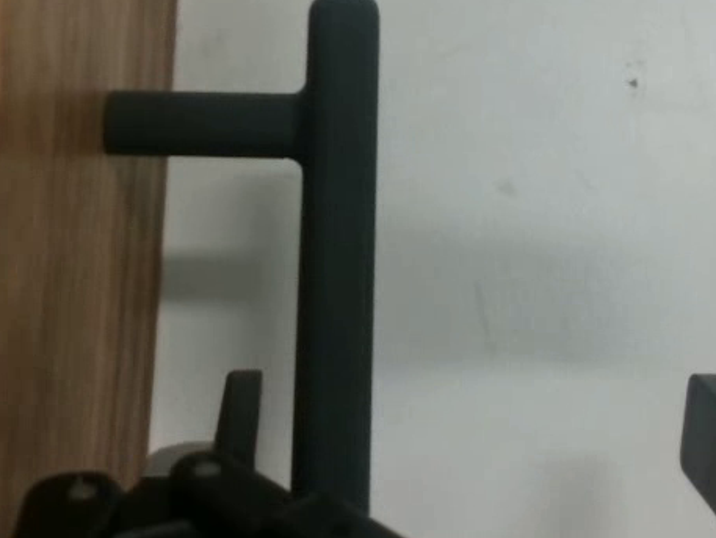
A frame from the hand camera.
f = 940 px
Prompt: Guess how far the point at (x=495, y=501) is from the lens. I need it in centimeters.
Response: Around 25.5cm.

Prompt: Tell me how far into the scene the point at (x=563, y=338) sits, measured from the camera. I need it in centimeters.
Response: Around 26.0cm.

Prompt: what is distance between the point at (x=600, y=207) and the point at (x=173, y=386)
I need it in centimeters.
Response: Around 12.8cm.

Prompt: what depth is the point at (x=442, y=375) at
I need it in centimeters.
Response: Around 26.0cm.

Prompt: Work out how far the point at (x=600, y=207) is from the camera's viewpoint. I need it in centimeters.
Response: Around 26.4cm.

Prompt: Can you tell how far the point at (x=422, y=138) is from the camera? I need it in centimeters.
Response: Around 27.0cm.

